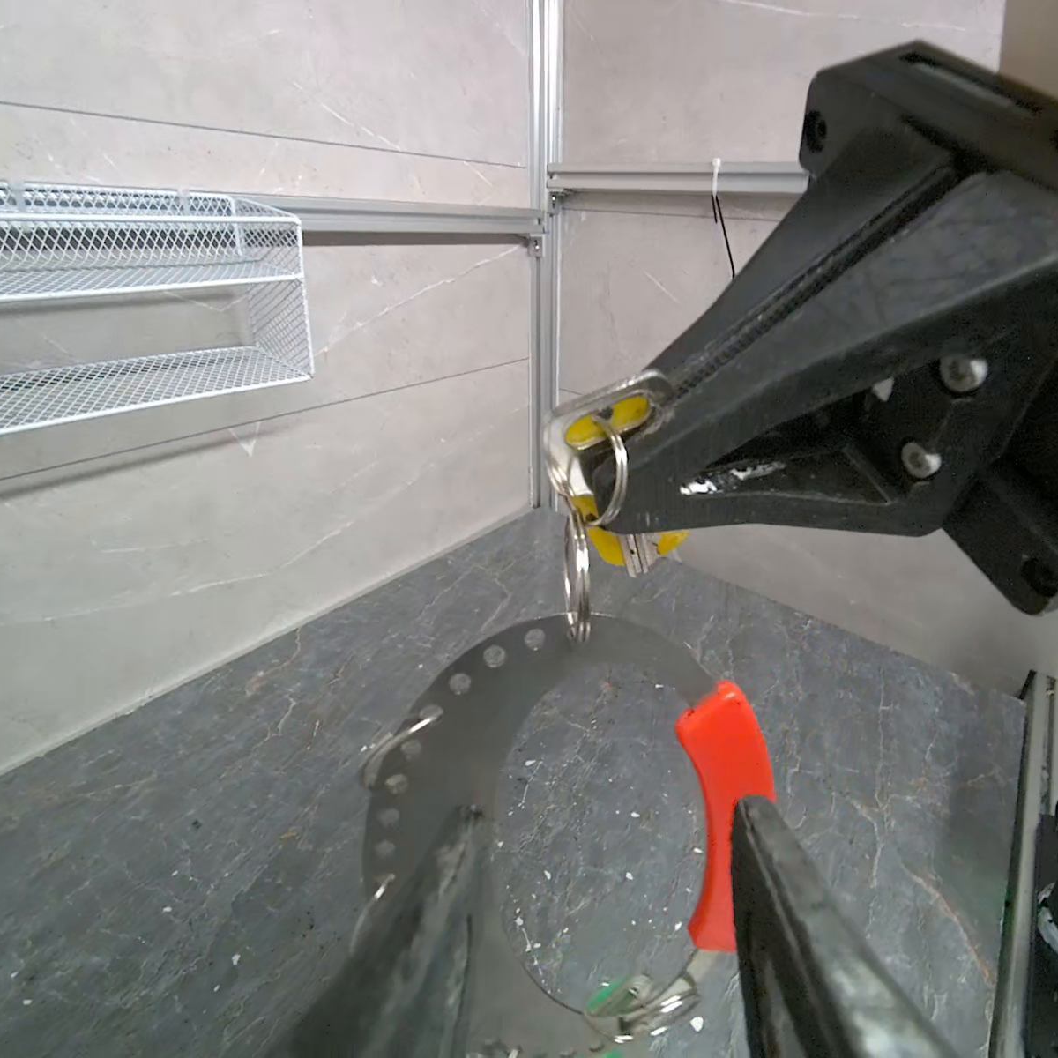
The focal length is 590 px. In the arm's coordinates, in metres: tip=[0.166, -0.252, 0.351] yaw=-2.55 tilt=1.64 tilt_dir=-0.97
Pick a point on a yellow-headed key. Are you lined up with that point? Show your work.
Yellow-headed key: at (595, 428)
Where the gripper would land if lowered straight down: below the image
Offset right in the image ≈ -0.003 m
Offset up in the image ≈ 0.027 m
Image right, in the arm's axes = (cos(yaw), sin(yaw)) = (cos(-2.55), sin(-2.55)) = (-0.830, -0.558)
Image up, in the arm's axes = (-sin(yaw), cos(yaw)) = (0.558, -0.830)
Move = offset right * image right + offset up * image up = -0.003 * (-0.830, -0.558) + 0.027 * (0.558, -0.830) = (0.018, -0.021) m
New position = tip + move = (0.166, -0.252) + (0.018, -0.021) = (0.184, -0.273) m
Length of the move = sqrt(0.018^2 + (-0.021)^2) = 0.028 m
Lined up (within 0.02 m)? 0.028 >= 0.02, so no
